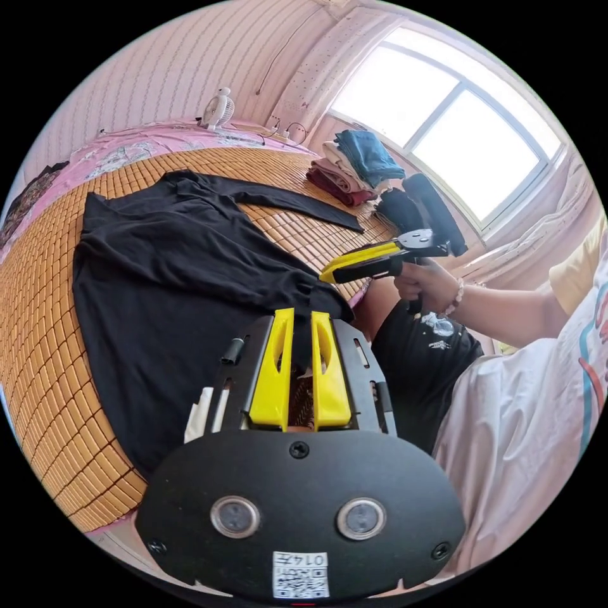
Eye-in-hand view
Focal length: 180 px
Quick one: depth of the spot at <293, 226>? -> About 42.0 cm.
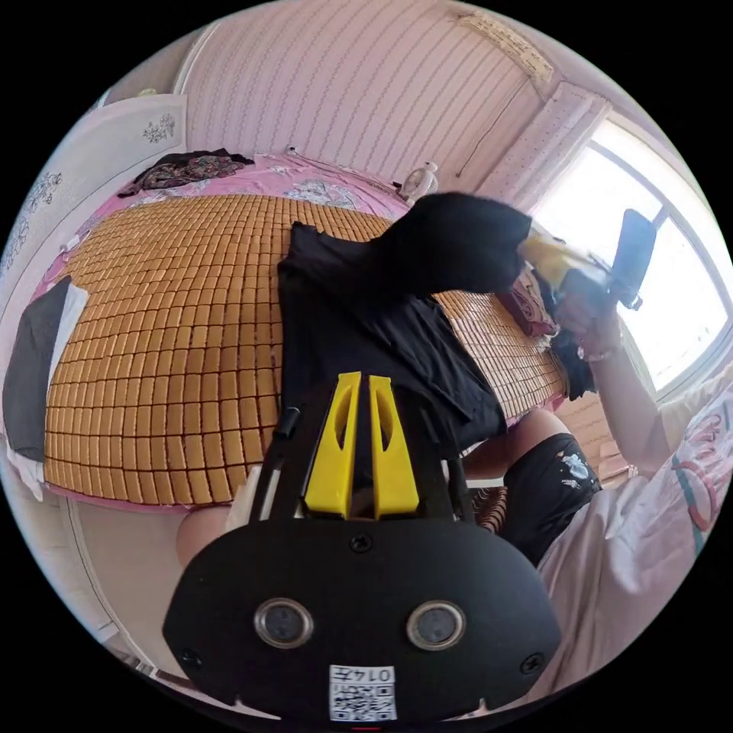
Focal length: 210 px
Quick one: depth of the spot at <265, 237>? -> About 41.1 cm.
